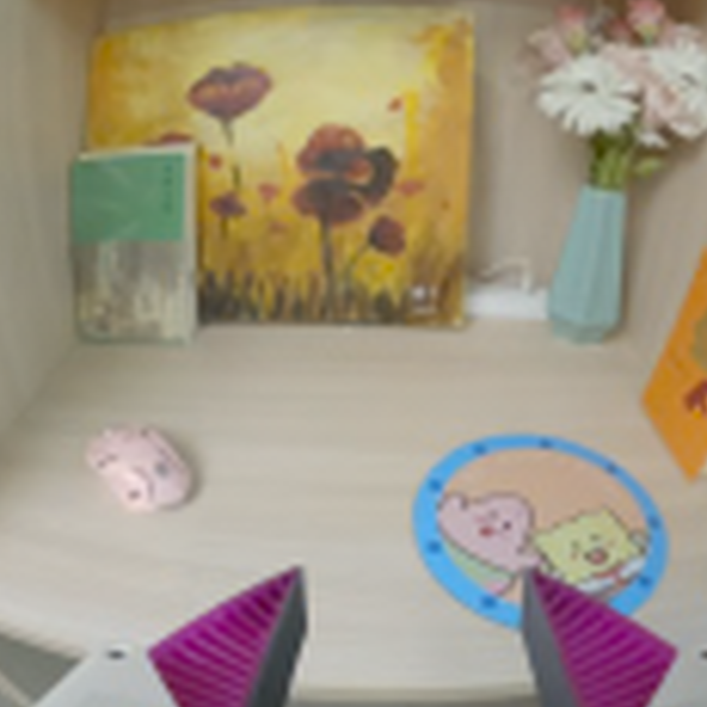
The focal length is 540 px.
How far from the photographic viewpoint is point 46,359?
580mm

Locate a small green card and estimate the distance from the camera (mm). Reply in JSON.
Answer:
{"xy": [138, 242], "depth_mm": 610}

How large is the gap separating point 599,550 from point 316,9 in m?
0.634

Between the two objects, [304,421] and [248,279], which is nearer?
[304,421]

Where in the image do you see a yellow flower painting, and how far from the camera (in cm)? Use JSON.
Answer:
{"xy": [292, 181], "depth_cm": 61.6}

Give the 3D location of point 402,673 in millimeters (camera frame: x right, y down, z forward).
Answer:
(27, 204, 300)

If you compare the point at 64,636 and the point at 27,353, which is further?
the point at 27,353

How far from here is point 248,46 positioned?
0.561 metres

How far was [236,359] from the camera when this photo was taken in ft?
2.032

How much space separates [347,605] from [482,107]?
23.25 inches

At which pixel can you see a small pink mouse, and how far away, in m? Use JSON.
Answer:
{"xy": [138, 470], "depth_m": 0.412}

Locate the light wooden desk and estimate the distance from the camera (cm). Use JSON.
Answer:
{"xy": [304, 451], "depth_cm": 48.6}

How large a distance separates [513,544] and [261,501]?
0.680 ft

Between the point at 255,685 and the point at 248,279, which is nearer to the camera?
the point at 255,685

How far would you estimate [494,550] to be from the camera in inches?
15.11

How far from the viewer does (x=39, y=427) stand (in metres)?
0.509

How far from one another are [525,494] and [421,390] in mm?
173

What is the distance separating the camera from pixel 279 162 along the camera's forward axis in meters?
0.610

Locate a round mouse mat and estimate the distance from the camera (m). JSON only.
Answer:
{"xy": [531, 513], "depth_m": 0.413}

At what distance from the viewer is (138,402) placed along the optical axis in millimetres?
547

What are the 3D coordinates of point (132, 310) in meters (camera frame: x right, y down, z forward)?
(-0.280, -0.055, 0.638)

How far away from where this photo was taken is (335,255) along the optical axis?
643 mm
